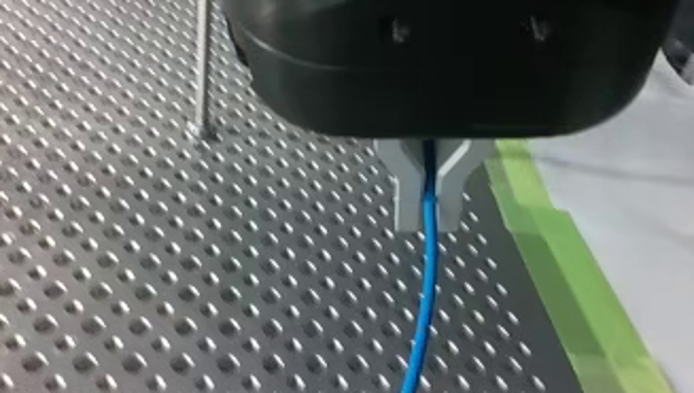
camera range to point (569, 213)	44.1 cm.
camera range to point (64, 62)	46.1 cm.
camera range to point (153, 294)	32.3 cm.
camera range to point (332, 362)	30.9 cm.
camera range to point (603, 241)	42.5 cm.
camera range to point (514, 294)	36.6 cm.
